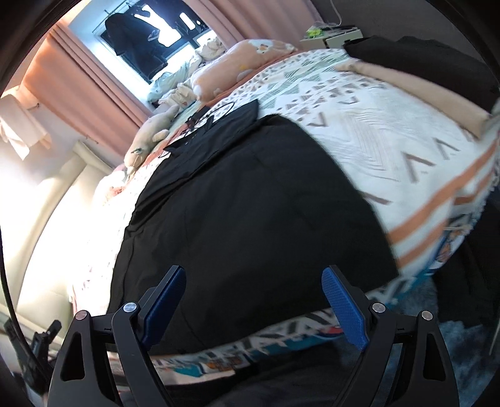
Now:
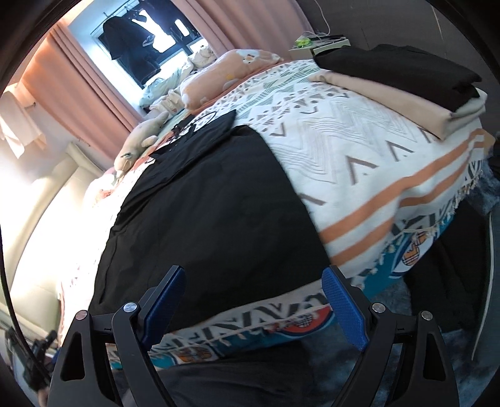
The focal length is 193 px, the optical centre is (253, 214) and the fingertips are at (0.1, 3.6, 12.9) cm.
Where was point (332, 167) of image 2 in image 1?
[391, 163]
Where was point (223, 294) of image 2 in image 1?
[279, 307]
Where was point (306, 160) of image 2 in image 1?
[357, 153]
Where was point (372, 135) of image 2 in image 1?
[422, 131]
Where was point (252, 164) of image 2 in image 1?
[296, 156]
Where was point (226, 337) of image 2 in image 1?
[266, 346]
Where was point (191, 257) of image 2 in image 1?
[236, 263]
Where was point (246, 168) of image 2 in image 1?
[291, 161]
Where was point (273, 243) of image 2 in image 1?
[340, 248]
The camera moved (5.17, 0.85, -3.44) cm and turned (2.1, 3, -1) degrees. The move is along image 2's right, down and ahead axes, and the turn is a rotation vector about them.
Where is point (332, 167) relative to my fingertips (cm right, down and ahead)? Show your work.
Match in image 1: (391, 163)
Lens distortion: too large to triangulate
Depth ~ 22.4 cm
Right of the camera ~ 10.0 cm
Down from the camera ~ -5.9 cm
From the fingertips = (right, down, depth) - fingertips = (10.0, -5.9, 22.4) - (0.1, 3.6, 12.9) = (9.9, -9.5, 9.5) cm
Between the fingers? no
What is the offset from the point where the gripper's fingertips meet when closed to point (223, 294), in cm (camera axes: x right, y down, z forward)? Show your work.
Match in image 1: (279, 307)
Lens distortion: too large to triangulate
Depth ~ 21.5 cm
Right of the camera ~ -3.6 cm
Down from the camera ~ 9.7 cm
From the fingertips = (right, down, depth) - fingertips = (-3.6, 9.7, 21.5) - (0.1, 3.6, 12.9) = (-3.7, 6.1, 8.6) cm
Between the fingers? no
